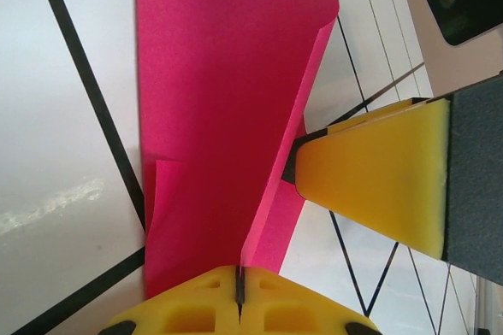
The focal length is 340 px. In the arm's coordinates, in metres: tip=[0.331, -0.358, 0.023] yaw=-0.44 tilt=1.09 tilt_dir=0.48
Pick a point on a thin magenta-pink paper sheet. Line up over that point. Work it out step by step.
Thin magenta-pink paper sheet: at (211, 99)
Spot straight below the gripper: (204, 283)
Gap right in the picture ≈ -0.008 m (measured in the arm's xy plane; from this camera angle, the point appears right of the landing spot)
Gap up in the picture ≈ 0.056 m
Picture right, in the arm's axes = (cos(yaw), sin(yaw)) = (cos(-0.44), sin(-0.44)) = (0.905, -0.426)
Picture up, in the arm's axes = (-sin(yaw), cos(yaw)) = (0.426, 0.905)
Move = gap right × picture right + gap up × picture up = -0.008 × (0.905, -0.426) + 0.056 × (0.426, 0.905) = (0.017, 0.054) m
Goal = tip + move = (0.331, -0.358) + (0.017, 0.054) = (0.348, -0.304) m
Length of the move = √(0.017² + 0.054²) = 0.057 m
Already lined up (within 0.02 m)? 0.057 ≥ 0.02, so no
